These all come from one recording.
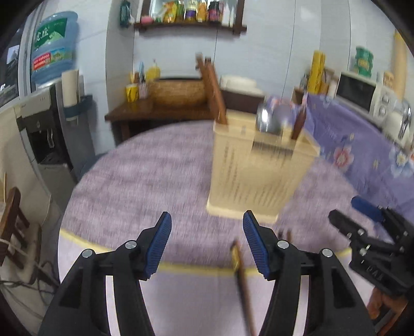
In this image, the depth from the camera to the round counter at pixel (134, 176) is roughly 32.6 centimeters.
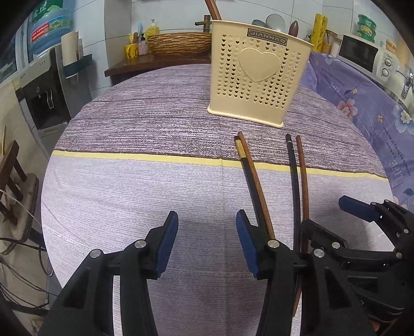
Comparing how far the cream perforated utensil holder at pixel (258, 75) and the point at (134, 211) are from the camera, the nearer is the point at (134, 211).
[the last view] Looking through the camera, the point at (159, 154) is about 18.5 centimeters away.
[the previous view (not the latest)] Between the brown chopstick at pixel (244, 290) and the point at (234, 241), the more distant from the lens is the point at (234, 241).
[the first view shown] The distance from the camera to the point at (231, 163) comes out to 20.4 centimeters.
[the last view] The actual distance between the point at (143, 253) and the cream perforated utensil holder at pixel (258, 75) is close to 23.5 centimeters.
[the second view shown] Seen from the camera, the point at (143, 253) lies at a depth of 7.0 centimeters.
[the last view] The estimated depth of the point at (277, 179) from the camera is 17.1 centimeters.
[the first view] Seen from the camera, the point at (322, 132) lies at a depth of 78.6 centimeters.
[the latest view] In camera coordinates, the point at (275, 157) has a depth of 19.4 centimeters.
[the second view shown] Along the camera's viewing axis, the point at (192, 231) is 12.9 centimeters out.
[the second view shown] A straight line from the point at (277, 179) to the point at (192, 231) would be 11.1 centimeters long.
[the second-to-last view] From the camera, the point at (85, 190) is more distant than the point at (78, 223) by 6.2 centimeters.
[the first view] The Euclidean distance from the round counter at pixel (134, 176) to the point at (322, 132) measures 103.2 centimeters.
